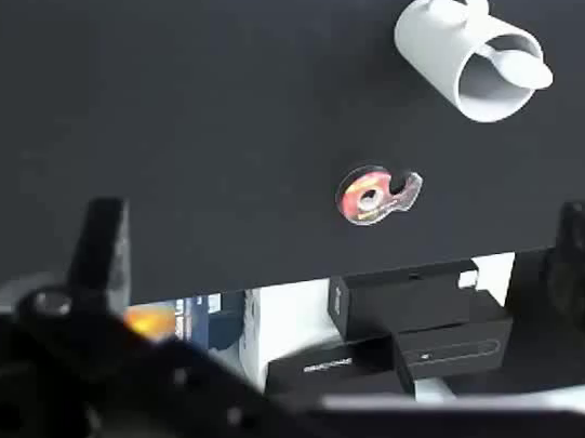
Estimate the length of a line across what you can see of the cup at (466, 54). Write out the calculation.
Real span ≈ 7.9 cm
Endpoints: (434, 87), (501, 20)
Apparent span = √((501 - 434)² + (87 - 20)²) = 95 px
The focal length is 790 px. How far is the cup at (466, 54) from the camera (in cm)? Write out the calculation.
Distance = focal length × real span / apparent span = 790 × 7.9 / 95 = 65.7 cm
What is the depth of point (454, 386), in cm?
133.7
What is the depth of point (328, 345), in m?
1.23
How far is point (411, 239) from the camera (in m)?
0.93
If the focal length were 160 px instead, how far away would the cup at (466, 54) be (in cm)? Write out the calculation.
Distance = focal length × real span / apparent span = 160 × 7.9 / 95 = 13.3 cm
